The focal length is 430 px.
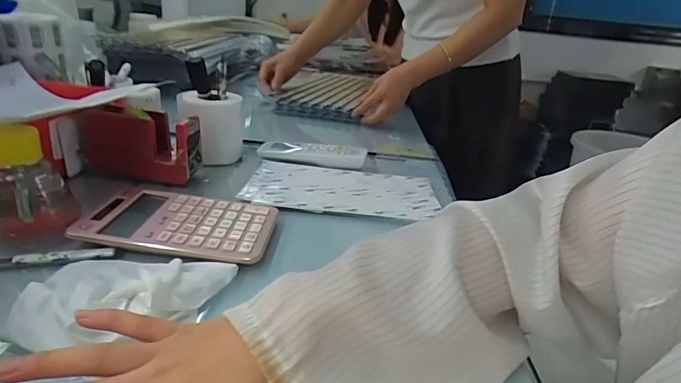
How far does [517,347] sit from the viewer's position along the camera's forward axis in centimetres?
31.0

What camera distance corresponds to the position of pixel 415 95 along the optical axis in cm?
86.8

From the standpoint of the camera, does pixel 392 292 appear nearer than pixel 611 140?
Yes

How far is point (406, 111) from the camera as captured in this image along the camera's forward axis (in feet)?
2.885

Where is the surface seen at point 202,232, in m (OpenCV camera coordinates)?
(-0.133, 0.039, 0.410)

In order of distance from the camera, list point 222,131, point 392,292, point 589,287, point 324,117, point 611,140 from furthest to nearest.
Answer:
1. point 611,140
2. point 324,117
3. point 222,131
4. point 589,287
5. point 392,292

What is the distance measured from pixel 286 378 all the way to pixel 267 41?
1474 millimetres

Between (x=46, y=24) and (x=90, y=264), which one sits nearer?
(x=90, y=264)

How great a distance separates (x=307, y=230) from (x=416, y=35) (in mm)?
637

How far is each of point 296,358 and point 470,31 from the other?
733 millimetres

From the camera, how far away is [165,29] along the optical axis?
1360 millimetres

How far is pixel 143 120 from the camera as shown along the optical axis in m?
0.509

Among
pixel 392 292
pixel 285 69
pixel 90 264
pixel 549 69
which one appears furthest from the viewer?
pixel 549 69

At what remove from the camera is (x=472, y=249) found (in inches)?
12.04

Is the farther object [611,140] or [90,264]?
[611,140]

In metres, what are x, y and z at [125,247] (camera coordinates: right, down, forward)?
(-0.196, 0.052, 0.390)

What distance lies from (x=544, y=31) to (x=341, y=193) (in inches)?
83.17

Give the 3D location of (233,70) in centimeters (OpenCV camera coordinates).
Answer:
(-31.4, -35.3, 125.0)

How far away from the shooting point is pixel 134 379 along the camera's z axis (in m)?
0.233

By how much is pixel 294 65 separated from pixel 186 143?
0.554 metres

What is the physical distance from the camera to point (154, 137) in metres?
0.511

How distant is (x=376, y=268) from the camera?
0.906ft

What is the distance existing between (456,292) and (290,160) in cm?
39.9
